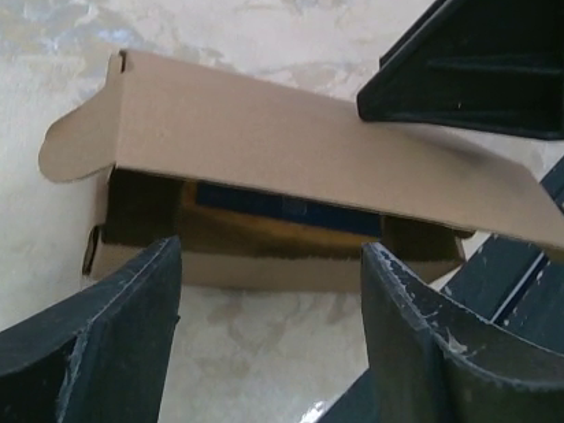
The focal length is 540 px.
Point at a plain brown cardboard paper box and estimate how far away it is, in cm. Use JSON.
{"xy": [173, 126], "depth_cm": 15.9}
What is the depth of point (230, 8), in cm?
38.3
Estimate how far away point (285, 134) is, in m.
0.18
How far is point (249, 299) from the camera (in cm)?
27.0
